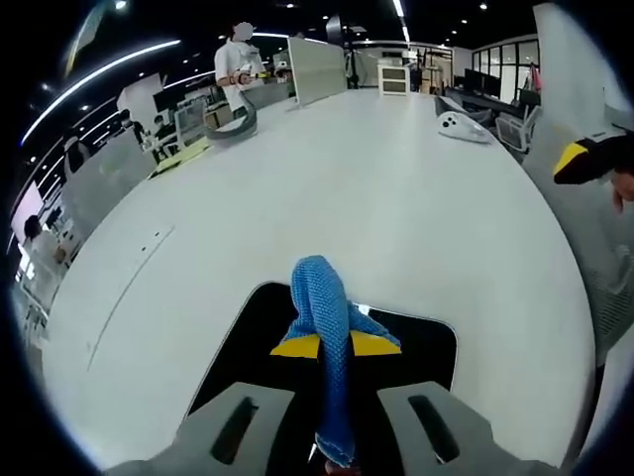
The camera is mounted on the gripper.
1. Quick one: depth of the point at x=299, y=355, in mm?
81 millimeters
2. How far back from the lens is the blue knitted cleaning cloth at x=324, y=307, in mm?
110 millimeters
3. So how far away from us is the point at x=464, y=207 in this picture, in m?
0.211 meters
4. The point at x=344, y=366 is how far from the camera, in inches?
3.3 inches
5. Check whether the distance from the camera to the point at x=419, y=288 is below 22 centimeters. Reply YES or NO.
YES
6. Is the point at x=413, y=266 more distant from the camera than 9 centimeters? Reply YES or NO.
YES
